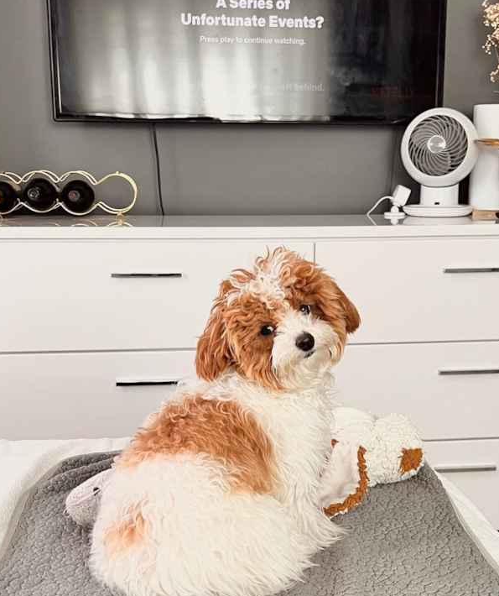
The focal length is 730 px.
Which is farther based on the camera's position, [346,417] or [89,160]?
[89,160]

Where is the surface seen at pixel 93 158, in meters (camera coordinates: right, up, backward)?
(-0.57, 0.51, -2.69)

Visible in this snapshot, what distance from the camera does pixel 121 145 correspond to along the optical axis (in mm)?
2692

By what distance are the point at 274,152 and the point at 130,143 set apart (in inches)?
21.0

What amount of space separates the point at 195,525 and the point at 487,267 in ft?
5.13

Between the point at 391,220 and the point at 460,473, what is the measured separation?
85 centimetres

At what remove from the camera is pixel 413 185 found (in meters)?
2.77

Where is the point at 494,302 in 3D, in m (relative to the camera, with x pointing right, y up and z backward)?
(0.77, -0.01, -2.27)

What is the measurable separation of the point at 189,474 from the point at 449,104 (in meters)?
2.18

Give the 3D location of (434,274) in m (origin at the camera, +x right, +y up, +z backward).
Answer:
(0.57, 0.07, -2.24)

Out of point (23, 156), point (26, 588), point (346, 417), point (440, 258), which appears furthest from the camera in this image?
point (23, 156)

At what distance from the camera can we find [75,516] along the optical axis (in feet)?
3.86

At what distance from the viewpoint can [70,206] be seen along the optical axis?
8.12 feet

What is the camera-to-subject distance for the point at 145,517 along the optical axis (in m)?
0.97

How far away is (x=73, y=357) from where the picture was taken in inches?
88.0

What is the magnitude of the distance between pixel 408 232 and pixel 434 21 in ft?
3.01

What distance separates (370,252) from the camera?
7.25ft

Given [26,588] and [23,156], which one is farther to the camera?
[23,156]

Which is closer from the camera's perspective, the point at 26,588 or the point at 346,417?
the point at 26,588

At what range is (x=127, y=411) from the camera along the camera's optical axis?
227cm

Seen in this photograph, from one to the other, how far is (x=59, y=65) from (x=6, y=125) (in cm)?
30

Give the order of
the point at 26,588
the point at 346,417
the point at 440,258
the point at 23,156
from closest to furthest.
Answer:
the point at 26,588
the point at 346,417
the point at 440,258
the point at 23,156

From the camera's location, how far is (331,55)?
262 cm
